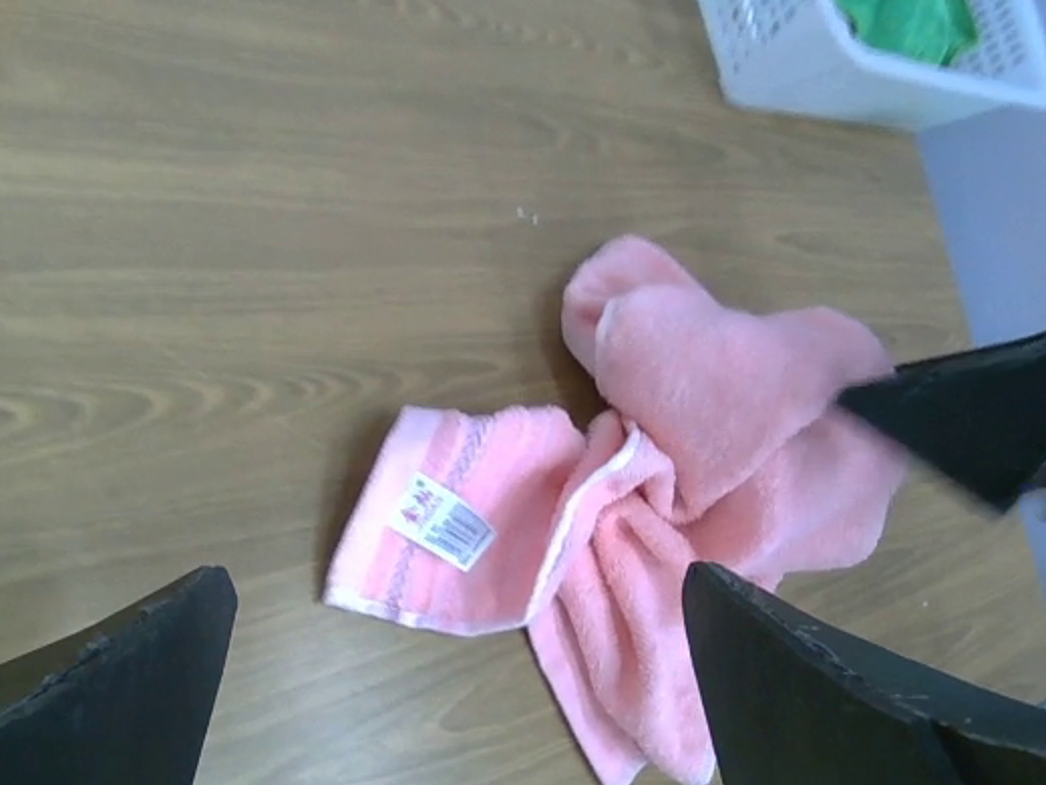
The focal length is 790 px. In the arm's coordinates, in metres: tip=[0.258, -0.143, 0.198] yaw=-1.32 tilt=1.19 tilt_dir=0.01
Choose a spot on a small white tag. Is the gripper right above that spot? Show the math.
Small white tag: at (431, 514)
Spot straight below the gripper: (206, 626)
Error right in the image ≈ 0.088 m
Error up in the image ≈ 0.051 m
Image right, in the arm's axes = (cos(yaw), sin(yaw)) = (cos(-1.32), sin(-1.32)) = (0.248, -0.969)
Image up, in the arm's axes = (-sin(yaw), cos(yaw)) = (0.969, 0.248)
Move = error right · image right + error up · image up = 0.088 · (0.248, -0.969) + 0.051 · (0.969, 0.248) = (0.071, -0.073) m
Goal = tip + move = (0.258, -0.143) + (0.071, -0.073) = (0.329, -0.216) m
Distance to move = √(0.071² + (-0.073)²) = 0.102 m
Lined up (within 0.02 m)? 0.102 ≥ 0.02, so no
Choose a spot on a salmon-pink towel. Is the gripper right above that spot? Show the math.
Salmon-pink towel: at (723, 457)
Spot straight below the gripper: (206, 626)
Error right in the image ≈ 0.219 m
Error up in the image ≈ 0.081 m
Image right, in the arm's axes = (cos(yaw), sin(yaw)) = (cos(-1.32), sin(-1.32)) = (0.248, -0.969)
Image up, in the arm's axes = (-sin(yaw), cos(yaw)) = (0.969, 0.248)
Move = error right · image right + error up · image up = 0.219 · (0.248, -0.969) + 0.081 · (0.969, 0.248) = (0.133, -0.192) m
Goal = tip + move = (0.258, -0.143) + (0.133, -0.192) = (0.391, -0.335) m
Distance to move = √(0.133² + (-0.192)²) = 0.234 m
Lined up (within 0.02 m)? 0.234 ≥ 0.02, so no
